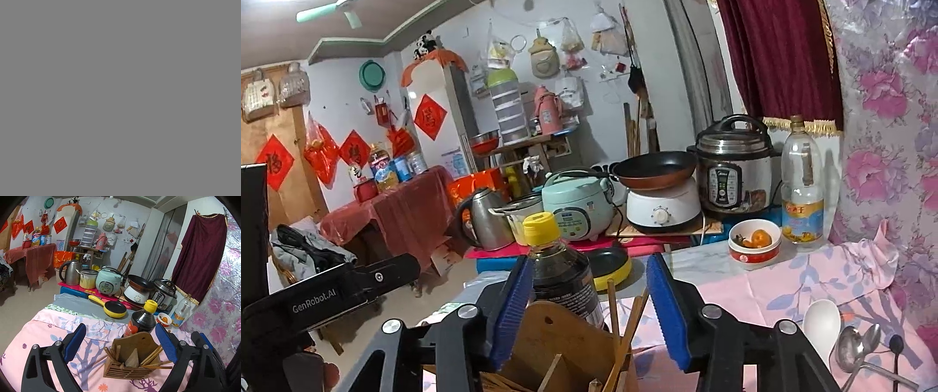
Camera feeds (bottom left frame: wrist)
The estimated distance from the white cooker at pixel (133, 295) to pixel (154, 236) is 172.2 cm.
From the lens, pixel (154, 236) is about 161.8 cm away.
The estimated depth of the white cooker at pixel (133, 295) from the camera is 74.4 cm.
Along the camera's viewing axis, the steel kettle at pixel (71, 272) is 70.4 cm out.
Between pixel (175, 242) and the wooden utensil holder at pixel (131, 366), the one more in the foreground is the wooden utensil holder at pixel (131, 366).
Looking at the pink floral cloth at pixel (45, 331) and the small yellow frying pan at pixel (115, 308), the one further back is the small yellow frying pan.
